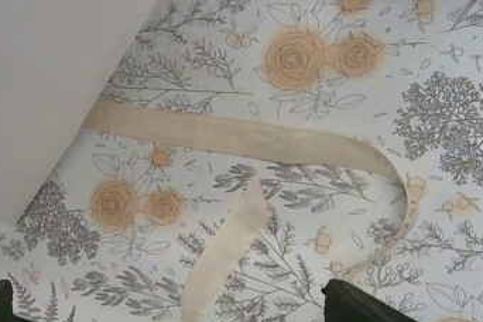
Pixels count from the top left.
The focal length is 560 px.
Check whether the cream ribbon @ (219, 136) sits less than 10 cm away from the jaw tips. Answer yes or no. No.
